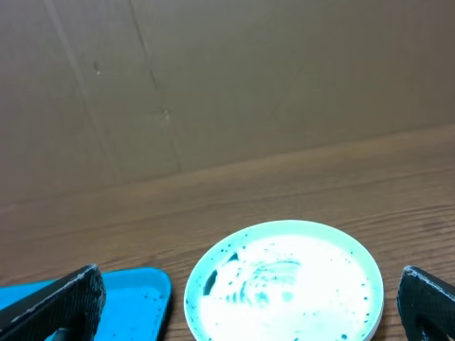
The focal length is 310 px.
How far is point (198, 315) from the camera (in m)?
0.29
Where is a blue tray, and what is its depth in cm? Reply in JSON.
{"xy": [139, 287], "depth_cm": 36.2}
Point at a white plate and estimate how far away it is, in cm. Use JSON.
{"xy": [284, 283], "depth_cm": 31.3}
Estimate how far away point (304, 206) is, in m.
0.45
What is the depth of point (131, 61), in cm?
55.4
